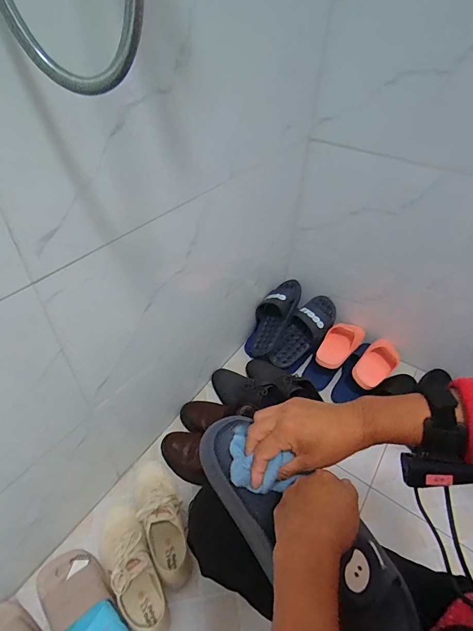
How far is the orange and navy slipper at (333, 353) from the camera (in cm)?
108.7
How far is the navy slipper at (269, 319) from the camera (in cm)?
112.9
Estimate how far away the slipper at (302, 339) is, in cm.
109.6
